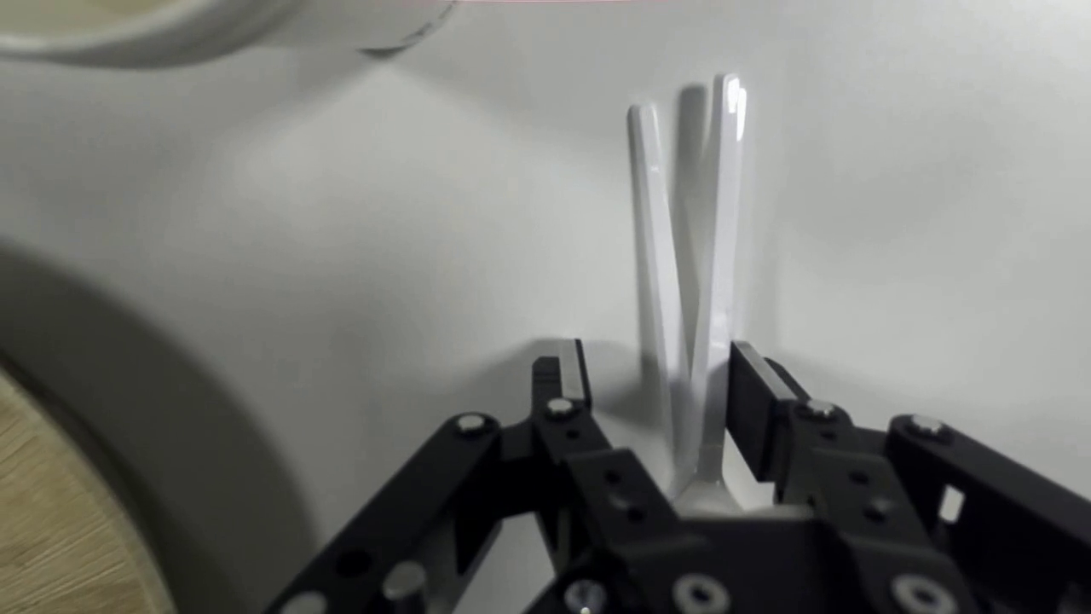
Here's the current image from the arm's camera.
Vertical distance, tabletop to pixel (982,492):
2.6 in
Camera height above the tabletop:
6.3 in
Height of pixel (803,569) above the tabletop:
3.6 in
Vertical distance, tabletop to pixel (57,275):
0.0 in
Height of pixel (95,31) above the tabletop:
4.0 in
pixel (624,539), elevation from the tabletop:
3.6 in
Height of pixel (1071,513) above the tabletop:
2.9 in
